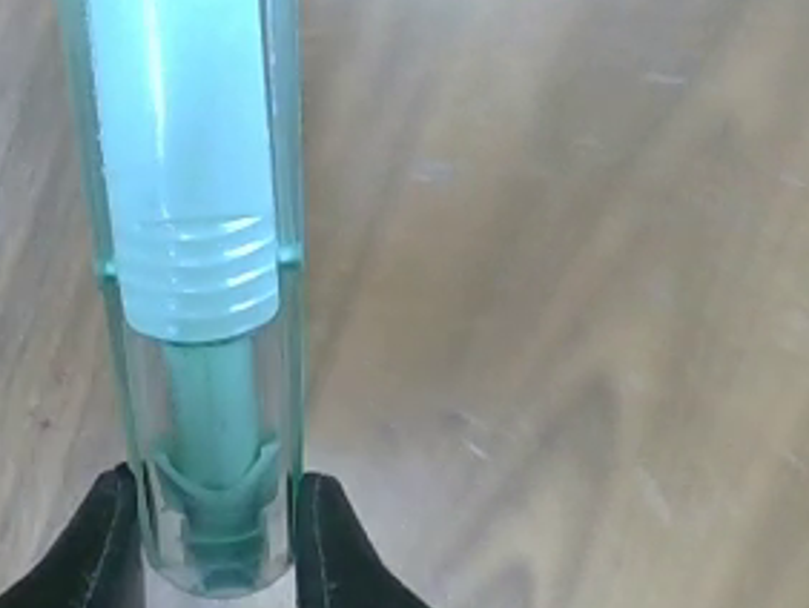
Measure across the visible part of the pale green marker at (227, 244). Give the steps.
True size ≈ 2.4 cm
Opposite edges: (97, 252), (301, 241)
Apparent size = √((301 − 97)² + (252 − 241)²) = 204 px
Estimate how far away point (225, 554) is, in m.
0.113
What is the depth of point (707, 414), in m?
0.183
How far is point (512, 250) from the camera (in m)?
0.173
